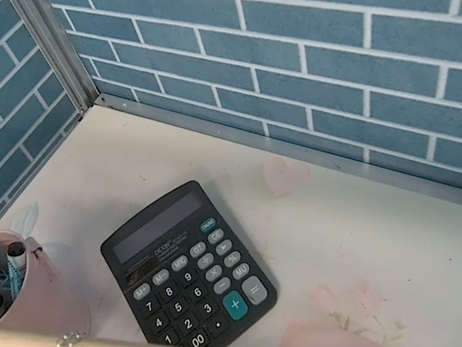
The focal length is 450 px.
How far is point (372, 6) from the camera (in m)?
0.364
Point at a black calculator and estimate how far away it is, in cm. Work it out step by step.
Position in the image: (199, 292)
Edge pixels: (142, 210), (231, 342)
Size in pixels = √((231 - 142)² + (342 - 210)²) = 159 px
Real size ≈ 14.6 cm
Depth = focal length · real size / size in pixels = 450 · 14.6 / 159 = 41.3 cm
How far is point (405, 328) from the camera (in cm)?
37.5
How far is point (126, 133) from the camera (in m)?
0.603
